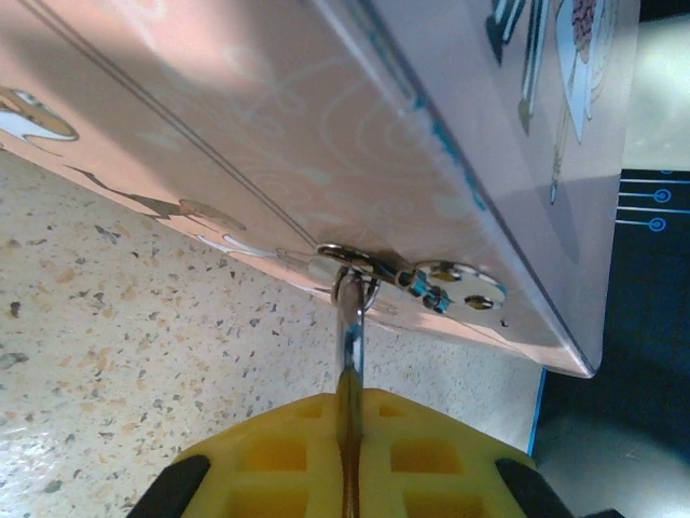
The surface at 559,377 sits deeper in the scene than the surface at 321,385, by 404 mm.
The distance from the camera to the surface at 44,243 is 98 mm.
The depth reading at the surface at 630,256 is 549 mm.
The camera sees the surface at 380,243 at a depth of 72 mm.
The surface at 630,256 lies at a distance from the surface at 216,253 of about 589 mm.
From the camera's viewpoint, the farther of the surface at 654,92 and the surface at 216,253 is the surface at 654,92.
